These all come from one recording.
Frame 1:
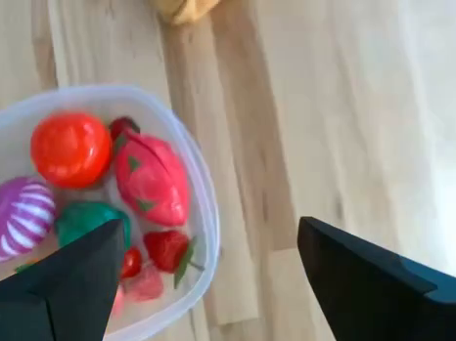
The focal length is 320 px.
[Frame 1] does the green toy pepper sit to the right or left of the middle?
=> left
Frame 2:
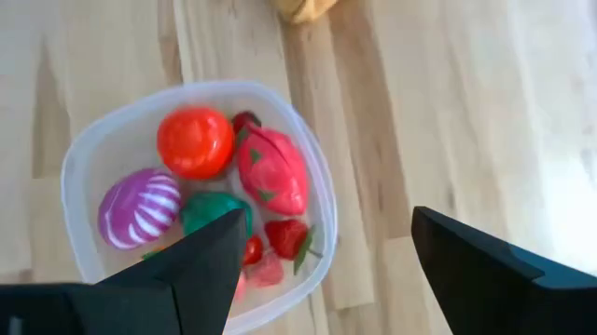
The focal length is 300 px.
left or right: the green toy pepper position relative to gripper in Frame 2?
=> left
